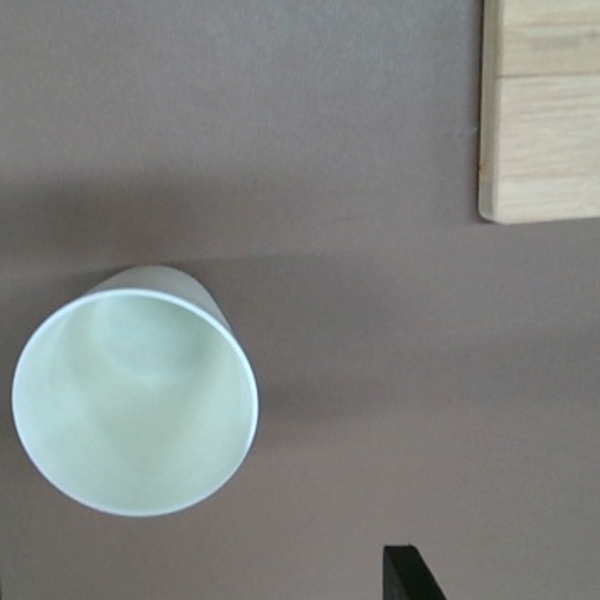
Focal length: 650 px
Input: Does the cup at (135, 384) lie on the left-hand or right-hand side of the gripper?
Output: Left, as far as I can tell.
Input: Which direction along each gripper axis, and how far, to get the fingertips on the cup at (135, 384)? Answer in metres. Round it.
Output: It's 0.03 m left, 0.02 m up and 0.11 m forward in the gripper's frame.
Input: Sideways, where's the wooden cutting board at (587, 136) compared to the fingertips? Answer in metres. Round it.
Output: It's 0.15 m right.
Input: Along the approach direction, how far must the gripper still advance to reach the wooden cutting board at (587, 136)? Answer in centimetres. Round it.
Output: That'd be 10 cm.
